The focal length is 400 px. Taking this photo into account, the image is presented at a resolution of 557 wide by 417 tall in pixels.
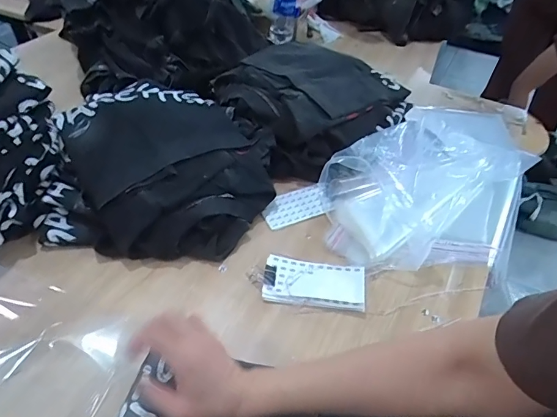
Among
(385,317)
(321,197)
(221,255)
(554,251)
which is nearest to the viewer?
(385,317)

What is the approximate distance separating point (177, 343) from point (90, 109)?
451mm

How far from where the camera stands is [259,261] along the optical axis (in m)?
0.608

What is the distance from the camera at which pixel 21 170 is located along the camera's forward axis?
0.562 meters

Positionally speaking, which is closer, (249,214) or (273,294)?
(273,294)

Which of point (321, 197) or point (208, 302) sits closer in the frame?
point (208, 302)

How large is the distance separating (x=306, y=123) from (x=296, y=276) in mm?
274

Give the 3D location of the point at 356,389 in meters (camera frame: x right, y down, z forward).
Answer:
(0.070, 0.163, 0.360)

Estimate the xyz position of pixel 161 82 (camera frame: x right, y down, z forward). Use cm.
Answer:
(-23.0, -24.8, 79.6)

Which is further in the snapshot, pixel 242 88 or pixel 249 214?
pixel 242 88

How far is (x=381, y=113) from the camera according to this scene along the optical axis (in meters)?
0.779

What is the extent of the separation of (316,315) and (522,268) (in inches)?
60.50

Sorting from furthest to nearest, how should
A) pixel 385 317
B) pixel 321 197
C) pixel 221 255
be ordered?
pixel 321 197
pixel 221 255
pixel 385 317

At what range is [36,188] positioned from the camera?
596 mm

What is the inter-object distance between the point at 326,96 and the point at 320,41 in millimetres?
593

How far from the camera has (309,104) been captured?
72.4cm

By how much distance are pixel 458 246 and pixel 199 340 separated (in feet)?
1.443

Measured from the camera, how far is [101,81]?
83.6 centimetres

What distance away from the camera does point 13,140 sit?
1.774ft

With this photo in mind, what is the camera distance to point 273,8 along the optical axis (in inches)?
42.12

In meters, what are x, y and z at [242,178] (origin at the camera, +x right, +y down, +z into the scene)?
(-0.058, -0.048, 0.644)

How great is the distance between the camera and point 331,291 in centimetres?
55.8

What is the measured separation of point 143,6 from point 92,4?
108 mm
